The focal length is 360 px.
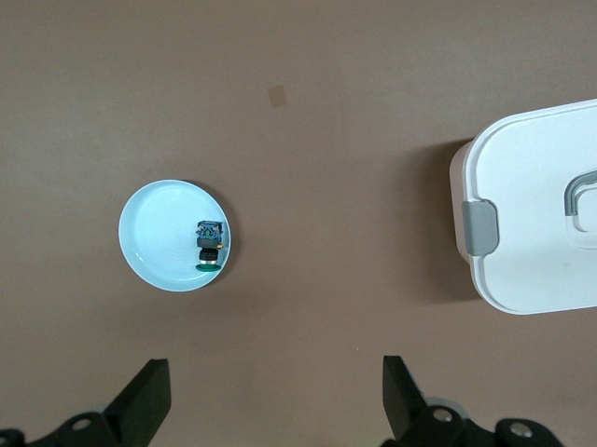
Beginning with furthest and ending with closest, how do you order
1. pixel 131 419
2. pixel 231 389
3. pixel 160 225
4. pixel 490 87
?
pixel 231 389, pixel 160 225, pixel 490 87, pixel 131 419

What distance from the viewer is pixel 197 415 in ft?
2.168

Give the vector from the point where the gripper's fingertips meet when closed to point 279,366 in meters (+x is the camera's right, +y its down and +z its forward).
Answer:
(-0.028, 0.181, 0.467)

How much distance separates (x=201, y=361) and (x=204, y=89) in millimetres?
460

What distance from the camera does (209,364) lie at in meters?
0.640

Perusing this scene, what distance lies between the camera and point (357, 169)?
56.2cm

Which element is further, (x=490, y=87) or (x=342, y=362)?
(x=342, y=362)

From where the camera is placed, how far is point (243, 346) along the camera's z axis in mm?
629

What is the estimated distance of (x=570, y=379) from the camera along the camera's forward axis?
1.976ft

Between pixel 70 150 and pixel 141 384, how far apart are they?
0.587m

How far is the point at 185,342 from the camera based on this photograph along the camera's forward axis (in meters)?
0.635

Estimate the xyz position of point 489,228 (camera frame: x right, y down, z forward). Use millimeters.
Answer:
(216, 1, 413)

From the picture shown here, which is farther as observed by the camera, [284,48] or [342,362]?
[342,362]

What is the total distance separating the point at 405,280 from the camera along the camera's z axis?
1.934 ft

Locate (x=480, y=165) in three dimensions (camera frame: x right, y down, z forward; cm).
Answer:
(20.1, -7.0, 40.2)

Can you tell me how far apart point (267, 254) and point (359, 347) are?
0.737 ft

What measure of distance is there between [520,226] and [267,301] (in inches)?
15.28

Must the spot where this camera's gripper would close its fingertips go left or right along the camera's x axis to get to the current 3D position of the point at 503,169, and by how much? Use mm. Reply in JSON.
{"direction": "right", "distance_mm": 236}

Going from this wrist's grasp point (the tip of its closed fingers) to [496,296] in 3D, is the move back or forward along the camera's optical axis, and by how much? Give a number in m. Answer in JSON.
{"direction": "forward", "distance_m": 0.265}

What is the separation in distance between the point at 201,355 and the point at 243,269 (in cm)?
17.9

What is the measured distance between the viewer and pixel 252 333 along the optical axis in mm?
624

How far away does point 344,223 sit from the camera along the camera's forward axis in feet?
1.899

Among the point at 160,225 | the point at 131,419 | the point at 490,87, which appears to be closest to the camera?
the point at 131,419

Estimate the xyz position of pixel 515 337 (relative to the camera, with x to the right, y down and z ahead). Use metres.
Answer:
(0.355, 0.183, 0.595)

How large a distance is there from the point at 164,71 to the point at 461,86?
0.448 metres

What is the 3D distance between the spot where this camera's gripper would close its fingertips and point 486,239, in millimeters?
340

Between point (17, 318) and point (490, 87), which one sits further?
point (17, 318)
